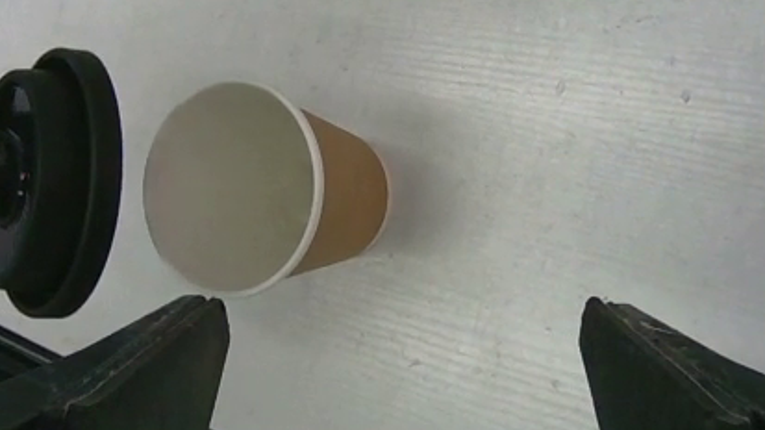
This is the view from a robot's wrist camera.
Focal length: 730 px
Operator: Depth reading at the cup at (x=265, y=195) in centimeters? Format: JSON
Robot: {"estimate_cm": 37.3}
Operator: How far do I shift left or right to line up with the cup at (x=265, y=195) in centimeters? Format: JSON Count right as positive.
Robot: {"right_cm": -6.7}
